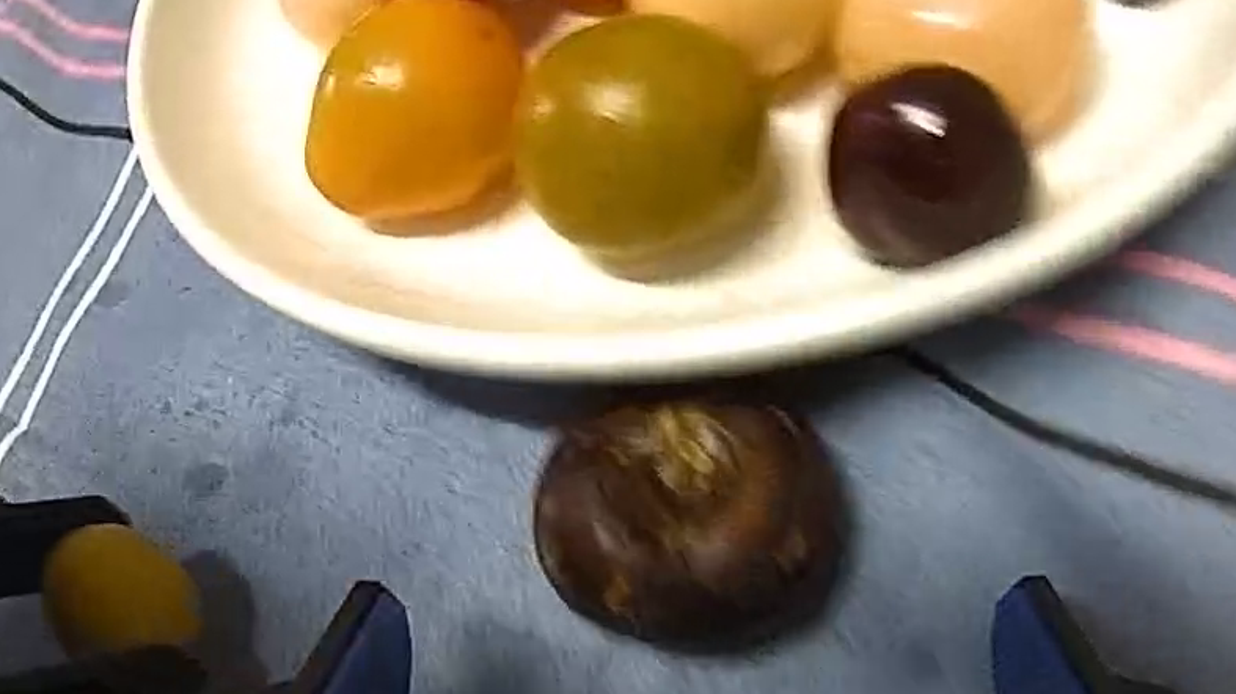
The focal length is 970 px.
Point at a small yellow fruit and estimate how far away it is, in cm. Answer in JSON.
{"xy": [112, 591], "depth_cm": 12.6}
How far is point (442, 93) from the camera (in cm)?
15.1
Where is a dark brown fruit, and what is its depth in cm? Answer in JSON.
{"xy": [688, 526], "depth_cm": 12.5}
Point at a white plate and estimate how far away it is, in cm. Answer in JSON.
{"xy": [217, 73], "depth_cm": 18.8}
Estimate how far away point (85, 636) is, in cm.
12.3
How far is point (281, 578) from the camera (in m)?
0.15
